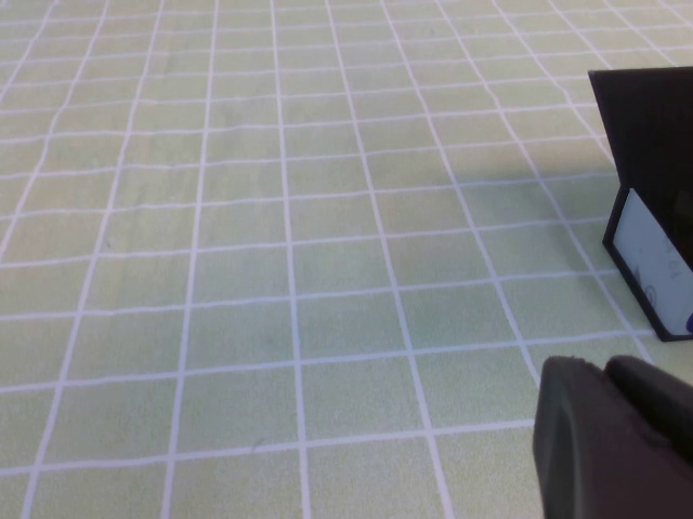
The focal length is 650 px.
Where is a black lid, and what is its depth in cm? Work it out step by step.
Location: (645, 103)
Opposite edges: (640, 69), (646, 205)
Size in pixels = √((646 − 640)² + (205 − 69)²) = 136 px
Real size ≈ 5.8 cm
Distance from the camera = focal length × real size / size in pixels = 650 × 5.8 / 136 = 27.7 cm
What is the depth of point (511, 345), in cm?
27.7
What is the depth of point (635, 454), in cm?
8.0
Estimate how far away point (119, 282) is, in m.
0.311
